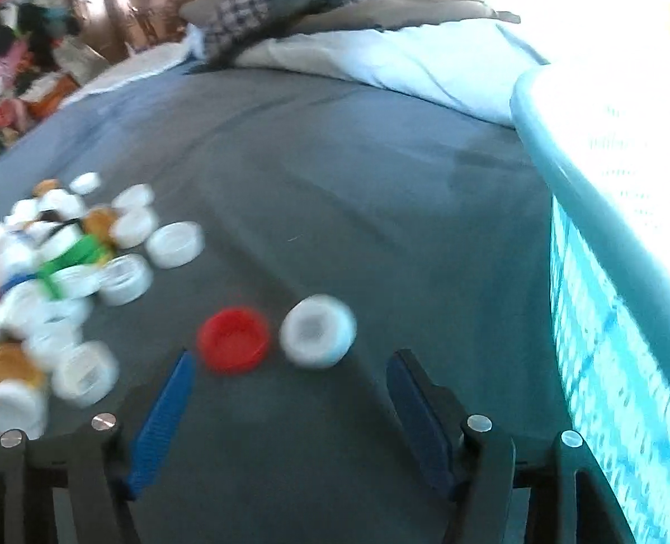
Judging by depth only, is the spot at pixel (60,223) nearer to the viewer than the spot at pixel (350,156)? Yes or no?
yes

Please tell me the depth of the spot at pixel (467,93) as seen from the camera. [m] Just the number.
0.355

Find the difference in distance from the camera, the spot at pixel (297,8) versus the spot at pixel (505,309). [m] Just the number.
0.363

